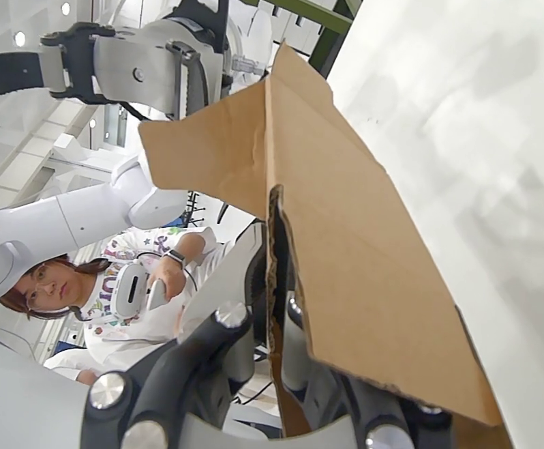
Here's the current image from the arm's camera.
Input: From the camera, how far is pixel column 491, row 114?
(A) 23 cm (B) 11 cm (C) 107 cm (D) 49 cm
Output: (A)
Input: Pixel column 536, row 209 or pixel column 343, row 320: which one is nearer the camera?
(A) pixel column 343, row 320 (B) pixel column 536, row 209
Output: (A)
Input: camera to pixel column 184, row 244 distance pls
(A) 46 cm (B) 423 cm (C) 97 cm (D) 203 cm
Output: (C)
